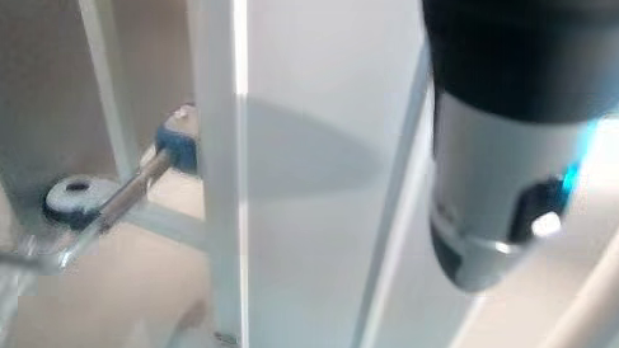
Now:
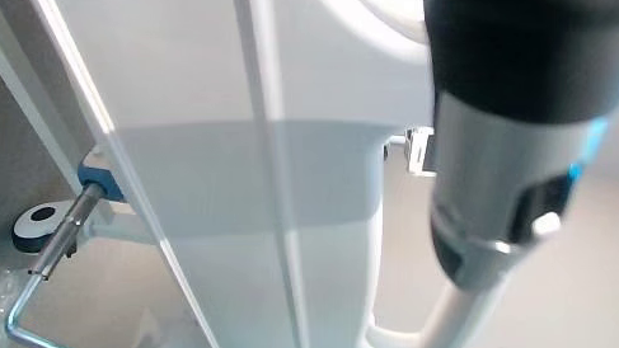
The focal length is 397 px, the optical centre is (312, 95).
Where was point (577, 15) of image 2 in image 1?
on the gripper
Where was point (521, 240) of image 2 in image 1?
on the gripper
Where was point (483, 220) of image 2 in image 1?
on the gripper
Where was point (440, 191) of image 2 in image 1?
on the gripper
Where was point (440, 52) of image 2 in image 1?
on the gripper
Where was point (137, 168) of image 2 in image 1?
[245, 126]
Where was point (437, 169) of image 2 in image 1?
on the gripper
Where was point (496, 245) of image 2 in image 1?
on the gripper
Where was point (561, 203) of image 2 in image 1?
on the gripper
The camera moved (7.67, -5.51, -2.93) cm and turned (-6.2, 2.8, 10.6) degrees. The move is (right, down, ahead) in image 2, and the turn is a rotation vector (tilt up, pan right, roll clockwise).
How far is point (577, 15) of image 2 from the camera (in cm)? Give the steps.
Same point in image 1: it moves with the camera, so can't triangulate
Depth by eye ≈ 5.3 cm
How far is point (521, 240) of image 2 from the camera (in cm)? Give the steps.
Same point in image 1: it moves with the camera, so can't triangulate
Depth by eye ≈ 8.3 cm
